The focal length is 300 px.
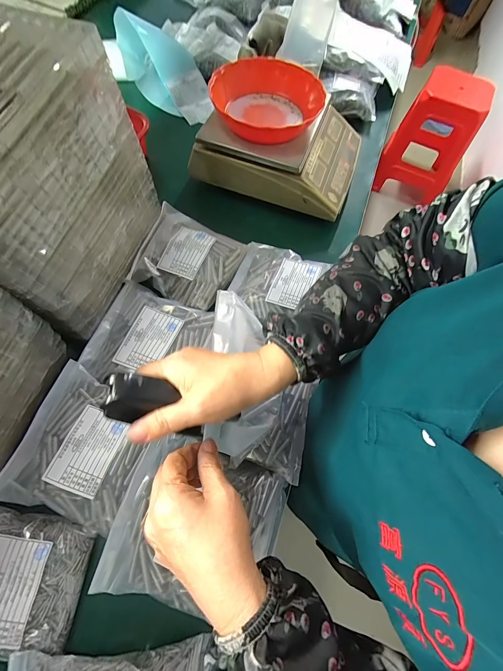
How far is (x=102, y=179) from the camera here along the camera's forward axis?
395 millimetres

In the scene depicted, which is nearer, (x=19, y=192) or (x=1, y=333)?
(x=19, y=192)

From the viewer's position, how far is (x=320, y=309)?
25.1 centimetres

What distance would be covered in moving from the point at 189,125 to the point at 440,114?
1682 millimetres

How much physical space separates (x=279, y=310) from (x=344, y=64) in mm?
777

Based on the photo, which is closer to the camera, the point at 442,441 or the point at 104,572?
the point at 442,441

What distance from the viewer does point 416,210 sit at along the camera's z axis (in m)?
0.269

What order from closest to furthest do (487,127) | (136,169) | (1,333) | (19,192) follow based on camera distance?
(19,192) < (1,333) < (136,169) < (487,127)

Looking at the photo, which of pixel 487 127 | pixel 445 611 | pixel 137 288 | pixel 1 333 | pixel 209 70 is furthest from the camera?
pixel 487 127

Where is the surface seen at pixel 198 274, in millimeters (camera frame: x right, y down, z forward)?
(-91, -105, 513)

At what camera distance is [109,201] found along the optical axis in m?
0.425

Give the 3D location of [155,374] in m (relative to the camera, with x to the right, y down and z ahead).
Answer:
(-0.075, 0.031, 0.236)

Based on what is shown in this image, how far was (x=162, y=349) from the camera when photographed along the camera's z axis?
0.447m

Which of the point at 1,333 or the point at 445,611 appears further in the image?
the point at 1,333

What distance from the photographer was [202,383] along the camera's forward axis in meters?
0.220

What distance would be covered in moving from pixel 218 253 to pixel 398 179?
1.882m

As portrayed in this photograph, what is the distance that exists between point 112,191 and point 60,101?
12.4 centimetres

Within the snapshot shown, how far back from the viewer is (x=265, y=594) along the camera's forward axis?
0.185 m

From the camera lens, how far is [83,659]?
1.049 feet

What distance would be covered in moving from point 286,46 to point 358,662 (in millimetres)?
1055

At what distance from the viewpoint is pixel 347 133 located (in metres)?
0.697

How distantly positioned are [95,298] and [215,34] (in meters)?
0.909

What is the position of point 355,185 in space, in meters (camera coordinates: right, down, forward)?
(0.250, -0.361, 0.723)
